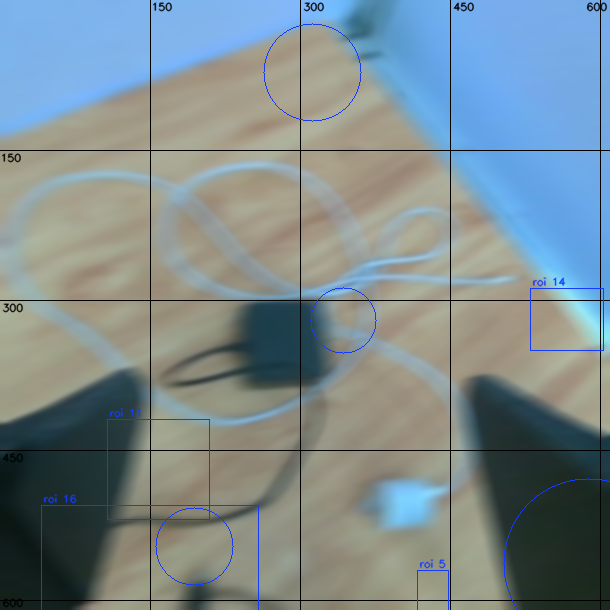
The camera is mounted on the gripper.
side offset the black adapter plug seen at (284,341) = 2.2 centimetres to the left
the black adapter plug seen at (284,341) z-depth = 41.9 centimetres
